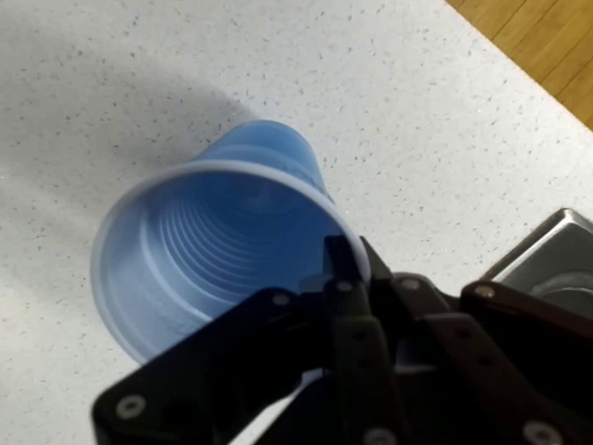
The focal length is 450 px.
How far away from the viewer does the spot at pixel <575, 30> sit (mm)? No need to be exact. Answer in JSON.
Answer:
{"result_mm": 1126}
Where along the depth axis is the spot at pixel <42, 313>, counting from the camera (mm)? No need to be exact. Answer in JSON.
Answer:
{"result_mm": 334}
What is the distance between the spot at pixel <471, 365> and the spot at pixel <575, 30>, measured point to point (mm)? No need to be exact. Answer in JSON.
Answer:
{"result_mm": 1308}
